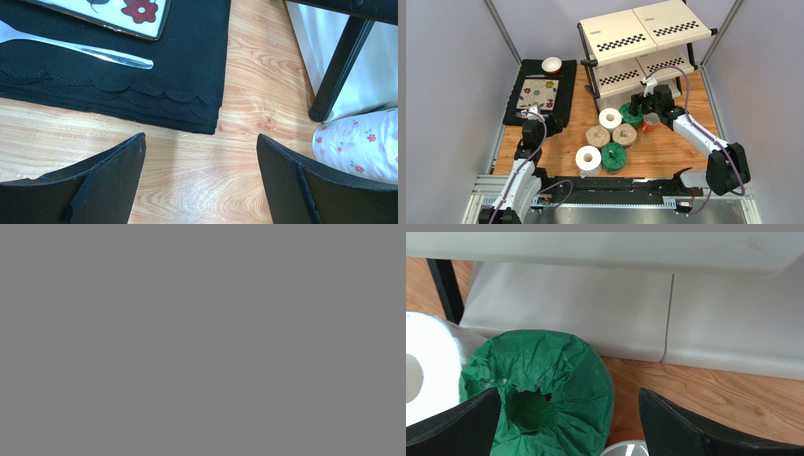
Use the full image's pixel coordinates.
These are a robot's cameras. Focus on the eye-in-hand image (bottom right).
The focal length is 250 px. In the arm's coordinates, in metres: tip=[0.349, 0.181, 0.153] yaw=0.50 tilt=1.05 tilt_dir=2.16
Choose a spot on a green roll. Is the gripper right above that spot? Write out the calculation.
Green roll: pixel (575, 372)
Going straight down, the gripper lands at: (572, 394)
Offset right in the picture ≈ 0.001 m
Offset up in the picture ≈ 0.015 m
Picture right, in the arm's axes = (cos(yaw), sin(yaw)) = (cos(0.50), sin(0.50)) = (0.878, 0.479)
Picture up, in the arm's axes = (-sin(yaw), cos(yaw)) = (-0.479, 0.878)
Move = offset right × picture right + offset up × picture up = 0.001 × (0.878, 0.479) + 0.015 × (-0.479, 0.878) = (-0.006, 0.014) m
Goal = tip + move = (0.349, 0.181) + (-0.006, 0.014) = (0.343, 0.195) m
Length of the move = √((-0.006)² + 0.014²) = 0.015 m
Lined up (within 0.02 m)? 0.015 < 0.02, so yes
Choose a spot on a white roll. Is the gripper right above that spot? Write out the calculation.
White roll: pixel (431, 337)
Going straight down, the gripper lands at: (572, 394)
Offset right in the picture ≈ -0.112 m
Offset up in the picture ≈ 0.045 m
Picture right, in the arm's axes = (cos(yaw), sin(yaw)) = (cos(0.50), sin(0.50)) = (0.878, 0.479)
Picture up, in the arm's axes = (-sin(yaw), cos(yaw)) = (-0.479, 0.878)
Move = offset right × picture right + offset up × picture up = -0.112 × (0.878, 0.479) + 0.045 × (-0.479, 0.878) = (-0.120, -0.014) m
Goal = tip + move = (0.349, 0.181) + (-0.120, -0.014) = (0.229, 0.167) m
Length of the move = √((-0.120)² + (-0.014)²) = 0.121 m
Lined up (within 0.02 m)? 0.121 ≥ 0.02, so no
